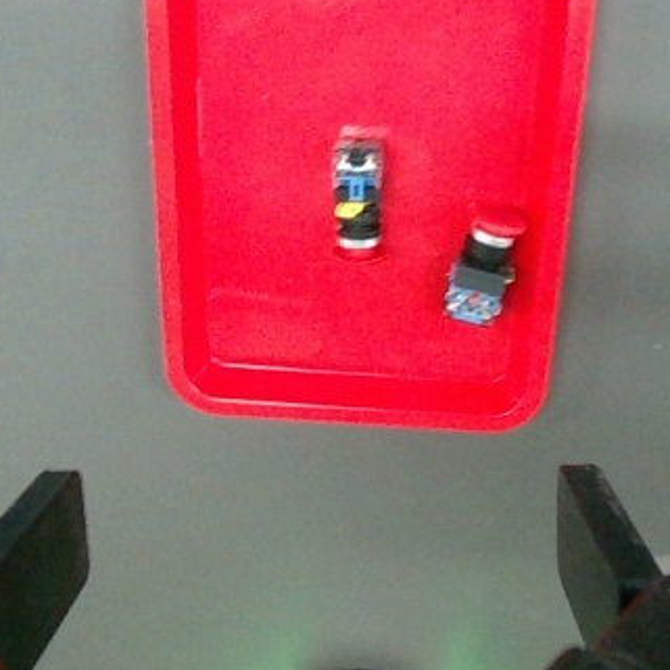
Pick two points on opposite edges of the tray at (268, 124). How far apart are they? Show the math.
Real span ≈ 26.8 cm
Edges: (153, 165), (572, 184)
Apparent span = √((572 - 153)² + (184 - 165)²) = 419 px
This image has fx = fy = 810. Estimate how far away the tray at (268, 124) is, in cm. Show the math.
Depth = focal length · real span / apparent span = 810 · 26.8 / 419 = 51.8 cm
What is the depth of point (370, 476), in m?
0.61
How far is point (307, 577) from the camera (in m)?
0.65
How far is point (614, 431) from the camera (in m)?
0.59
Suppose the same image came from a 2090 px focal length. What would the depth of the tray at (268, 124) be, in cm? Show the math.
Depth = focal length · real span / apparent span = 2090 · 26.8 / 419 = 133.7 cm
